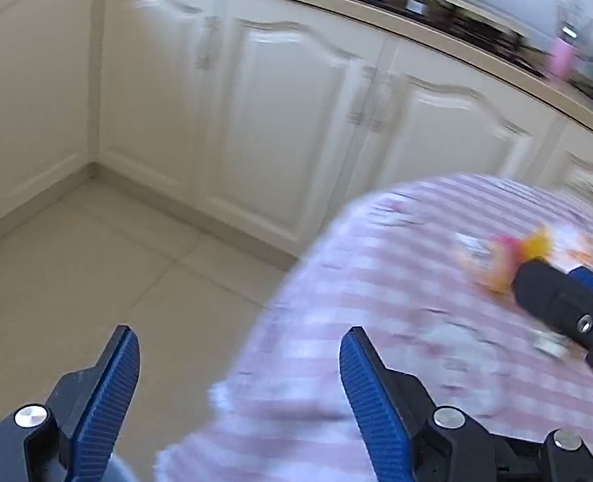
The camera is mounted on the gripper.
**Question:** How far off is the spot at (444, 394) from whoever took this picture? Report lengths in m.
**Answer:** Roughly 0.205 metres from the viewpoint.

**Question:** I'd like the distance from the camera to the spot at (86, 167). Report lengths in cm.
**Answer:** 128.9 centimetres.

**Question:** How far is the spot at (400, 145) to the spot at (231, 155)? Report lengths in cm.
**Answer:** Just about 44.4 centimetres.

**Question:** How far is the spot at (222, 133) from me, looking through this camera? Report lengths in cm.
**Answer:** Around 107.6 centimetres.

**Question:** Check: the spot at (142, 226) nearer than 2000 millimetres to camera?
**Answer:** yes

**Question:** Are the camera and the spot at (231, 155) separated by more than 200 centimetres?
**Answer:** no

